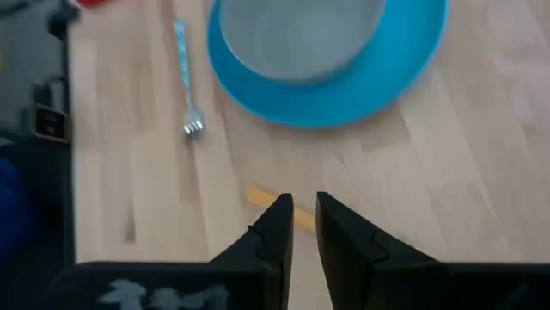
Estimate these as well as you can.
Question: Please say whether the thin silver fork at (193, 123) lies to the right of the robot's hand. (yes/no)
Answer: no

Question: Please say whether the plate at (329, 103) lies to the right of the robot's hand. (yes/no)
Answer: yes

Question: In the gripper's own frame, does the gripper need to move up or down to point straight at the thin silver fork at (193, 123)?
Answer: down

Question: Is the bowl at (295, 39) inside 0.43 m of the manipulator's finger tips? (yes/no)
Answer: yes

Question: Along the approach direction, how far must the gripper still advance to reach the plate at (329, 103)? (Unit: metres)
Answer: ~0.193 m

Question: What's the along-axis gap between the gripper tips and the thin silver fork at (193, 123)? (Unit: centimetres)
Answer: ~23.3 cm

